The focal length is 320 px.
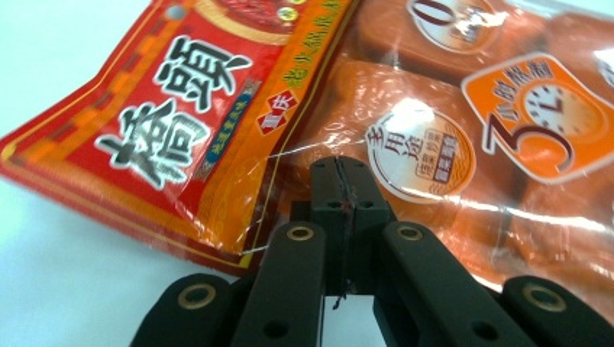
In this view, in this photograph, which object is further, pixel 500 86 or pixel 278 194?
pixel 500 86

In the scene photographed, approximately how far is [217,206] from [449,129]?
0.288ft

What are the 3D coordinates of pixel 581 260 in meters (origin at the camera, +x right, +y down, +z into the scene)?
(0.084, 0.027, 0.096)

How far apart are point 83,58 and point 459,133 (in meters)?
0.162

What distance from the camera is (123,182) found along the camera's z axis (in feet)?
0.360

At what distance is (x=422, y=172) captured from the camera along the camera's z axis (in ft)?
0.343

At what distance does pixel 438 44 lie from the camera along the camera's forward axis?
0.132m

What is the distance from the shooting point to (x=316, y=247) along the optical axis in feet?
0.219

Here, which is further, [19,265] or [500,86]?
[500,86]

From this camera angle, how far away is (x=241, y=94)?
5.02 inches

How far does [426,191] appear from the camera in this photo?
4.04 inches

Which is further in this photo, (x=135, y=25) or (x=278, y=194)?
(x=135, y=25)

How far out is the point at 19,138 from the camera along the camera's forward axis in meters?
0.115

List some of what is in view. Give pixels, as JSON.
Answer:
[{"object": "red pack", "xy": [180, 109]}, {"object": "clear orange pack", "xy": [469, 130]}]

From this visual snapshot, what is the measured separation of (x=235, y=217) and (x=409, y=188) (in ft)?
0.186

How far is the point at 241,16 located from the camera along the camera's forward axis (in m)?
0.142

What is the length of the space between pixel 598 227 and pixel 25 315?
18.2 cm

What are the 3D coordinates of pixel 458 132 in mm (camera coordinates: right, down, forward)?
(54, -15, 113)
